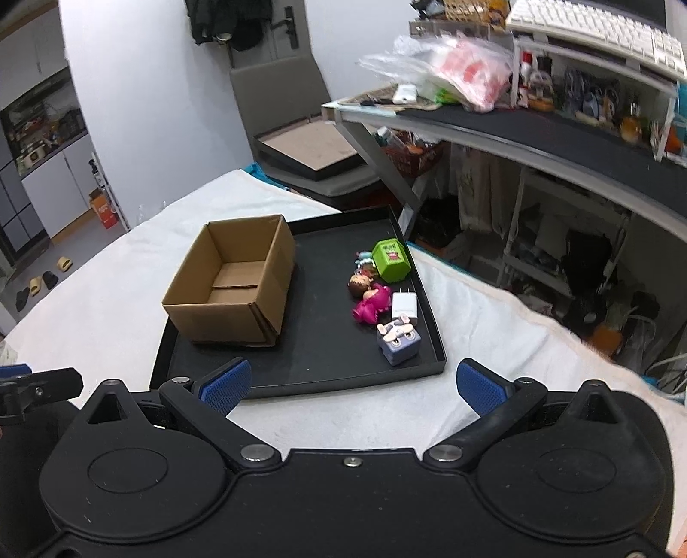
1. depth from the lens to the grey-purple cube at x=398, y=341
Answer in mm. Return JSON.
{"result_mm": 395}
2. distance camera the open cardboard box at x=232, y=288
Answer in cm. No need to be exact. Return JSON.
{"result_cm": 53}
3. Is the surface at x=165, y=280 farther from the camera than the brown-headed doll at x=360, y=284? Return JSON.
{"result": true}
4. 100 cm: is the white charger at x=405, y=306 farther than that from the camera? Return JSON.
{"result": false}
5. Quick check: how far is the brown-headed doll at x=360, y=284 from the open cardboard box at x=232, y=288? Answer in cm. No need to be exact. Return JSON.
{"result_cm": 23}
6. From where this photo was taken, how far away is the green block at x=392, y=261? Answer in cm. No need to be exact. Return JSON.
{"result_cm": 49}
